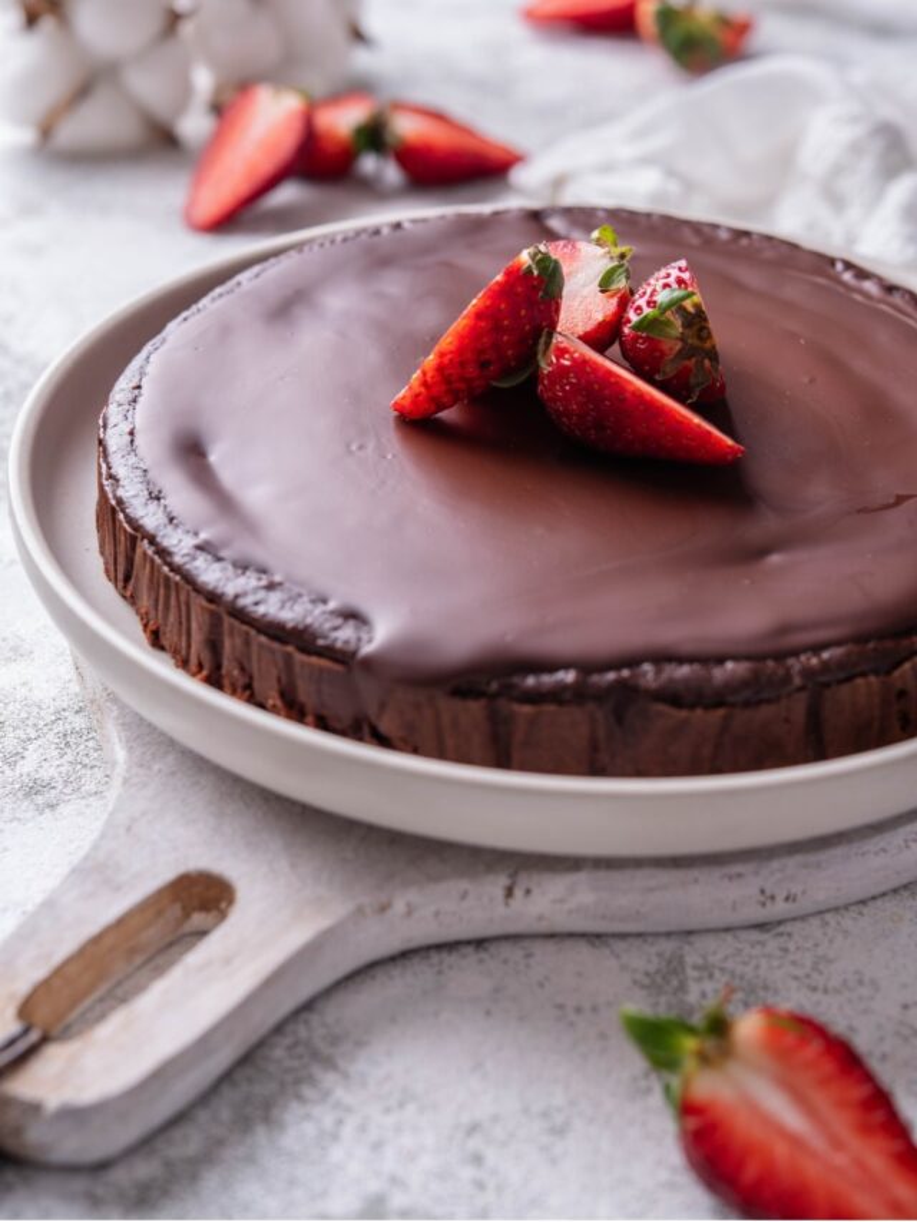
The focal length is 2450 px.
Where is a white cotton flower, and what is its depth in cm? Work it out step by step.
Location: (102, 122)
Opposite edges: (50, 132), (146, 116)
Size in the image = √((146 − 50)² + (132 − 116)²) = 97 px
Actual size ≈ 3.0 cm
Depth = focal length × actual size ÷ size in the image = 2450 × 3.0 ÷ 97 = 75.8 cm
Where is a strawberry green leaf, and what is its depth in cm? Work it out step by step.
Location: (661, 1039)
Opposite edges: (621, 1017), (691, 1055)
Size in the image = √((691 − 621)² + (1055 − 1017)²) = 80 px
Actual size ≈ 1.3 cm
Depth = focal length × actual size ÷ size in the image = 2450 × 1.3 ÷ 80 = 39.8 cm
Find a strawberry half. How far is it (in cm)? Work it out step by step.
Location: (622, 409)
Opposite edges: (539, 368), (732, 462)
Size in the image = √((732 − 539)² + (462 − 368)²) = 215 px
Actual size ≈ 4.1 cm
Depth = focal length × actual size ÷ size in the image = 2450 × 4.1 ÷ 215 = 46.7 cm
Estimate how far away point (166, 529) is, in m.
0.47
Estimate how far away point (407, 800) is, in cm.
42.8
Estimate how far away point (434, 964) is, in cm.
44.6
